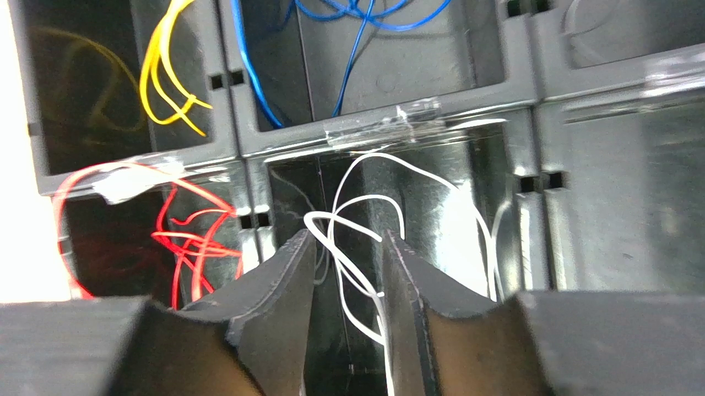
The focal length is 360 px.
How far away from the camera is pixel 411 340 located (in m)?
0.076

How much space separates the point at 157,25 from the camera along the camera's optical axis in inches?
9.52

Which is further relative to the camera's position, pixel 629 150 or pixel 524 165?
pixel 629 150

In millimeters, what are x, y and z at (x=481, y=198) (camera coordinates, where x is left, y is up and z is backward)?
(-80, -1, -211)

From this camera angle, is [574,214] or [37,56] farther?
[37,56]

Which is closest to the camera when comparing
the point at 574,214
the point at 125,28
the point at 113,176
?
the point at 574,214

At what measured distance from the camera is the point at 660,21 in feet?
0.594

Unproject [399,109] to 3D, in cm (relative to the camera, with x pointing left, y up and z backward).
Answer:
(-1.9, 3.3, -13.4)

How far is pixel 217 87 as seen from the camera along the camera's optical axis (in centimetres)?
15.4

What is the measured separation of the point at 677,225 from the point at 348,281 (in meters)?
0.187

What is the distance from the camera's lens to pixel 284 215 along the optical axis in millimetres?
168

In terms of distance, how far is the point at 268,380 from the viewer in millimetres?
71

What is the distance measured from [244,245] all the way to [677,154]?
22.7 centimetres

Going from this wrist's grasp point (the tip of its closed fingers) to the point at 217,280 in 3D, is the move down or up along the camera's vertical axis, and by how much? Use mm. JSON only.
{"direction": "down", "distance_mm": 43}

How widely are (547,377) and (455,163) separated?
191 millimetres

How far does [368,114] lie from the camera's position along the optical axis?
13.7 cm

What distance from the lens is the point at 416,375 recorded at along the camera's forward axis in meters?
0.072

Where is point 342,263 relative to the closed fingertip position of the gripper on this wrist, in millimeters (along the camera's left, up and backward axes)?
(3, -26, -82)

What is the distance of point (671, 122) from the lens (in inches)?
7.29

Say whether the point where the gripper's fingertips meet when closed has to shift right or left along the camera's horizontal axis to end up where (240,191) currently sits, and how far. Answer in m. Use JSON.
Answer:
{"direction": "left", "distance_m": 0.048}

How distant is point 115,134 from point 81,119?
2.1cm

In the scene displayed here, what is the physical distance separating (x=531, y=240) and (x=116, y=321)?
140 millimetres

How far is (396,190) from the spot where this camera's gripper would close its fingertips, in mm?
81

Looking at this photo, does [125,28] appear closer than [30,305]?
No

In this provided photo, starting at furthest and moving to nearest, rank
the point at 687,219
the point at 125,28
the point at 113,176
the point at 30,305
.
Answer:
the point at 125,28, the point at 687,219, the point at 113,176, the point at 30,305

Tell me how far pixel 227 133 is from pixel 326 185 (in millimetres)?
88

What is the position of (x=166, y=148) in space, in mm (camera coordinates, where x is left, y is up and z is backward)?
(128, 34, -250)
